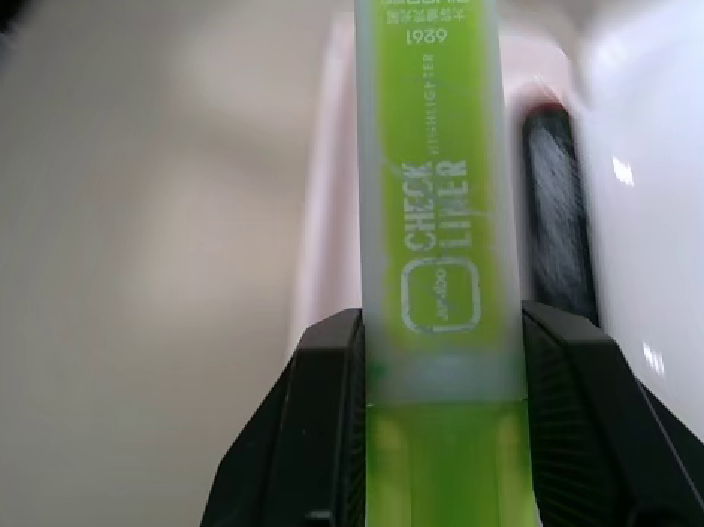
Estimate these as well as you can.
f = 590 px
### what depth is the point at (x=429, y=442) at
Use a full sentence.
The estimated depth of the point at (x=429, y=442) from the camera is 8.6 centimetres.

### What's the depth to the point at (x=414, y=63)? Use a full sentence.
In this image, the depth of the point at (x=414, y=63) is roughly 9.7 centimetres.

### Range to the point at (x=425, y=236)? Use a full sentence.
From the viewpoint of this photo, the point at (x=425, y=236) is 9.0 centimetres away.

